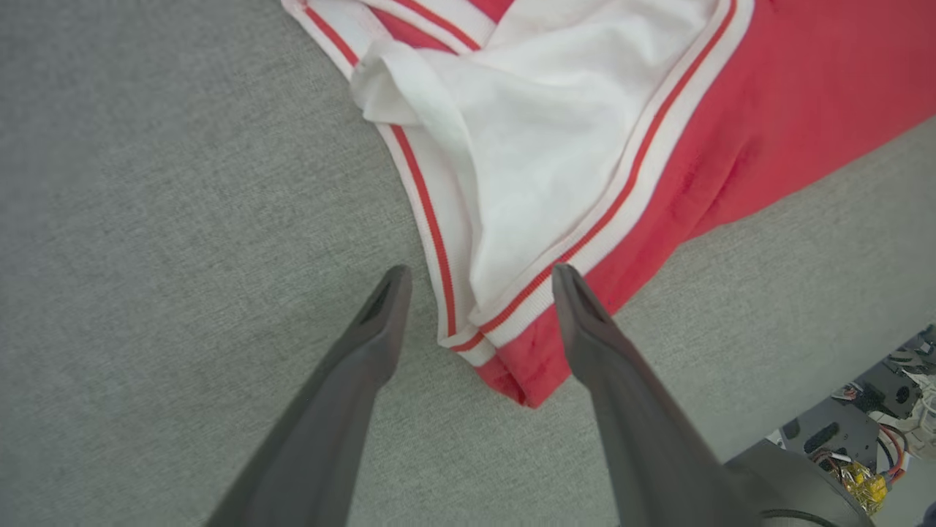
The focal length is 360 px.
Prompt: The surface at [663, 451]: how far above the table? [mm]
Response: 95

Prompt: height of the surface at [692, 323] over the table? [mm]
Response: 0

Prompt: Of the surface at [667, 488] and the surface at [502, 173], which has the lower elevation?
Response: surface at [502, 173]

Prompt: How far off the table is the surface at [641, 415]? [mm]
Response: 89

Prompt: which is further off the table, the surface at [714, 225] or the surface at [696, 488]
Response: surface at [696, 488]

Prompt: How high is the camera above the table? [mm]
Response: 142

